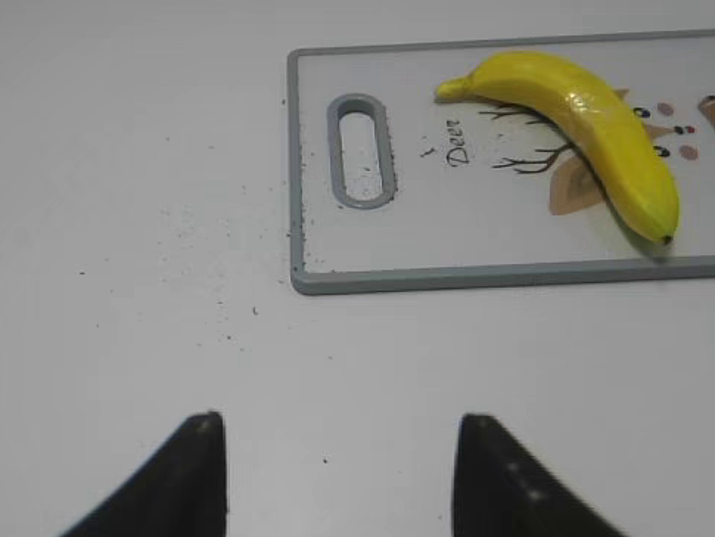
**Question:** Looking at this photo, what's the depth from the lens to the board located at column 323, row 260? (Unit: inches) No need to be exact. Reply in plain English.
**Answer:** From where the picture was taken, the board located at column 323, row 260 is about 17 inches away.

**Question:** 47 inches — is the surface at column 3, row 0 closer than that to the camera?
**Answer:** Yes

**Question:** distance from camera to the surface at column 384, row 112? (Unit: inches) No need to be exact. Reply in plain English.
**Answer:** Relative to the camera, the surface at column 384, row 112 sits at a depth of 20 inches.

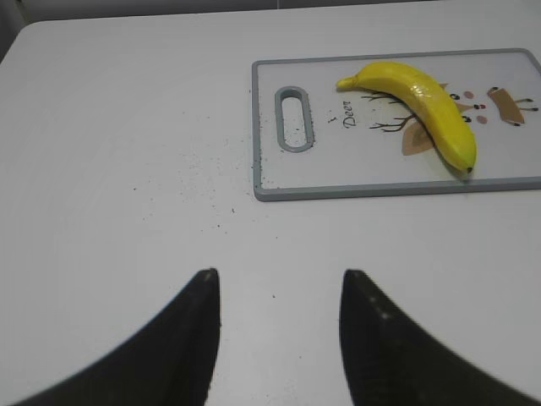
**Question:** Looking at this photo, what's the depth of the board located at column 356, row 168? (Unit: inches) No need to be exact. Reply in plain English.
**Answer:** From where the picture was taken, the board located at column 356, row 168 is about 17 inches away.

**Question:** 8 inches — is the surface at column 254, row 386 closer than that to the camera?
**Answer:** No

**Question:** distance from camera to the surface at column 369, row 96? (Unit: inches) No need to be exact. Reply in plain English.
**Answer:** Relative to the camera, the surface at column 369, row 96 sits at a depth of 19 inches.

